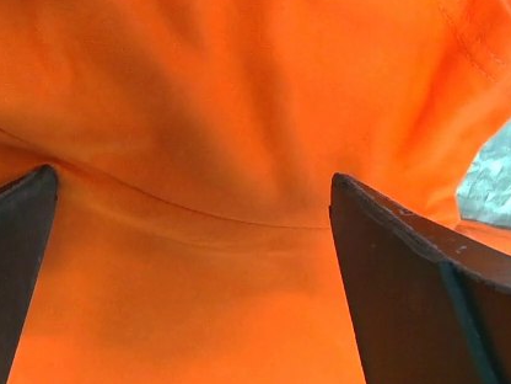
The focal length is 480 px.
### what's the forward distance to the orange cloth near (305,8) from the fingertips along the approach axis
5.4 cm.

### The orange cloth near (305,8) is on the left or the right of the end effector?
Right.

